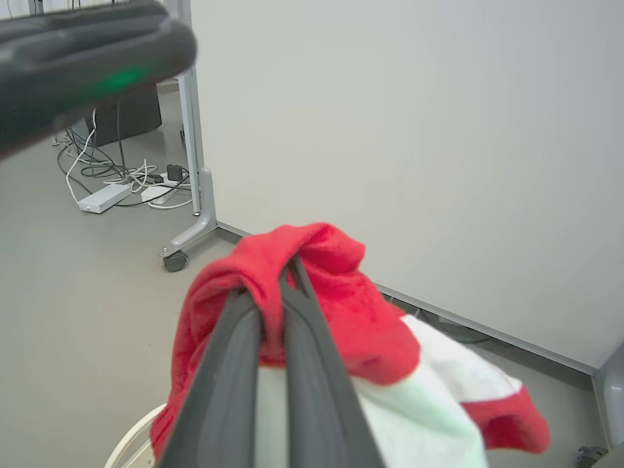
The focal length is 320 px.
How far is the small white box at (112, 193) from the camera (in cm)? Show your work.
Real size ≈ 19.9 cm
Opposite edges: (83, 210), (128, 185)
Apparent size = √((128 - 83)² + (210 - 185)²) = 51 px
Distance from the camera = focal length · real size / apparent size = 320 · 19.9 / 51 = 124.9 cm
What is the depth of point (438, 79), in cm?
49.0
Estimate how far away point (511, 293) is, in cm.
57.1
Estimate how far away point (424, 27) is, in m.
0.469
